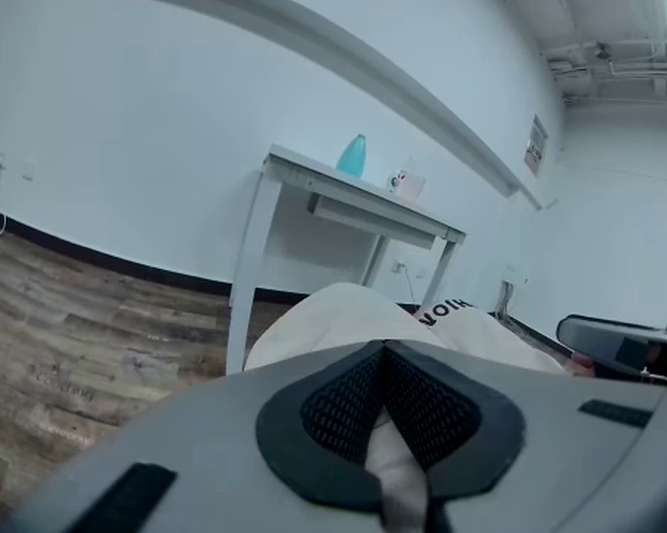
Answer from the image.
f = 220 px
Tell me the distance from the viewpoint to the spot at pixel 513,278. Use meters. Answer: 1.82 m
Quick one: depth of the spot at pixel 572,163 in meters? Answer: 1.40 m
Compute the norm of the vector from the spot at pixel 228,82 to the spot at pixel 547,265. Use meters. Answer: 3.03 m
Compare the depth of the spot at pixel 237,156 and the spot at pixel 547,265. Which is farther? Answer: The spot at pixel 547,265
Depth reading at the spot at pixel 228,82 in meters? Answer: 0.80 m
